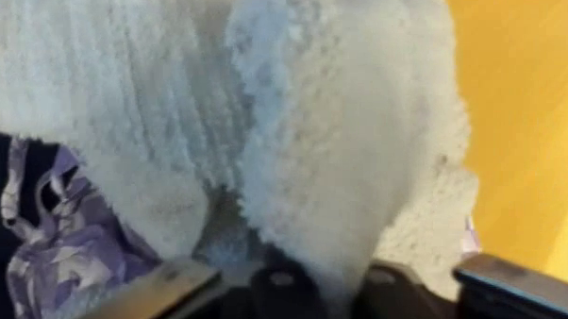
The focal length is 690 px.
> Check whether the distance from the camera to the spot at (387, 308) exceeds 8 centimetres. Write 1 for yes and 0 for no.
1
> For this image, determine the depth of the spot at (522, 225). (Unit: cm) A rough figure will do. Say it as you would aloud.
Forty-four centimetres
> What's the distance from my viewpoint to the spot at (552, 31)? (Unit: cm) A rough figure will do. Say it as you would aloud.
Forty-one centimetres
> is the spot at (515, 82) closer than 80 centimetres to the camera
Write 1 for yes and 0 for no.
1
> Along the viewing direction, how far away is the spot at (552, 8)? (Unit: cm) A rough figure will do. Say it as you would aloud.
Forty-one centimetres
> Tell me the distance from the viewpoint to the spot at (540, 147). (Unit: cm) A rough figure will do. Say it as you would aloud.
Forty-three centimetres
